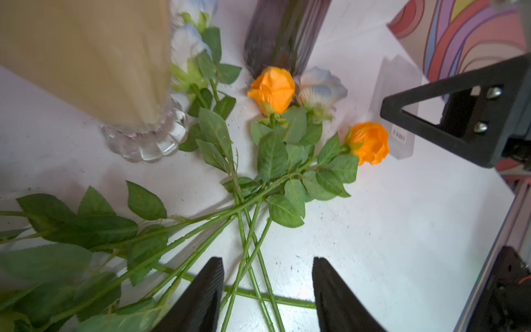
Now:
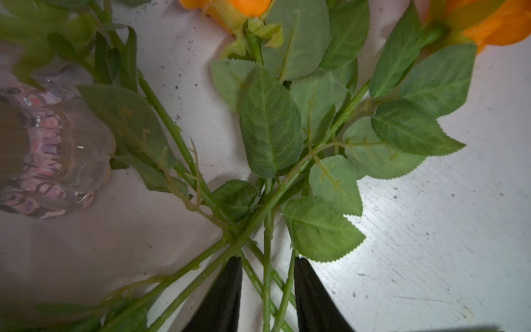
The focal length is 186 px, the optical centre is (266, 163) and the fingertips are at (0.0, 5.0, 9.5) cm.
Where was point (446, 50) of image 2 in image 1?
[347, 155]
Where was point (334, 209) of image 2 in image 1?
[292, 207]
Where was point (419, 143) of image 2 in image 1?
[334, 189]
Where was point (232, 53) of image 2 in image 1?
[261, 122]
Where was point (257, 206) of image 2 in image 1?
[255, 193]
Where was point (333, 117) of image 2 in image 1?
[300, 164]
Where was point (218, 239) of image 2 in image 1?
[228, 206]
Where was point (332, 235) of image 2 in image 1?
[289, 216]
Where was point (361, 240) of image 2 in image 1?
[302, 224]
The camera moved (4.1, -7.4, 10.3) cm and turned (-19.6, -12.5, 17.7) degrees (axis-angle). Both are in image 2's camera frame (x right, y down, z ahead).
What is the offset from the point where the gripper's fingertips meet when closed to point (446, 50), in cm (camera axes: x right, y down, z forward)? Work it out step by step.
Same point in image 1: (347, 155)
Lens distortion: small
Corrected for the turn = (347, 155) rotated by (19.6, 12.5, -17.7) degrees = (394, 43)
Parallax in x = 394 - 446 = -52 px
Pixels from centre = 394 - 266 = 128 px
Depth = (focal length × move right - pixels from centre × move ahead) / parallax = (186 × 4.1 - 128 × 10.3) / (-52) = (762.6 - 1318.4) / (-52) = -555.8 / (-52) = 10.7 cm
Right of the camera ≈ 10.4 cm
Down from the camera ≈ -6.1 cm
Offset = (right, down, depth) - fingertips = (10.4, -6.1, 10.7) - (0.0, 5.0, 9.5) = (10.4, -11.1, 1.2) cm
Between the fingers? no
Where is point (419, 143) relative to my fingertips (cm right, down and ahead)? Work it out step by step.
Same point in image 1: (334, 189)
Lens distortion: small, but non-square pixels can throw off triangulation
Estimated depth ≈ 11.5 cm
Right of the camera = (x - centre x) × depth / focal length = (419 - 266) × 11.5 / 186 = 9.5 cm
Down from the camera = (y - centre y) × depth / focal length = (143 - 163) × 11.5 / 186 = -1.2 cm
Offset = (right, down, depth) - fingertips = (9.5, -1.2, 11.5) - (0.0, 5.0, 9.5) = (9.5, -6.2, 2.0) cm
Between the fingers? no
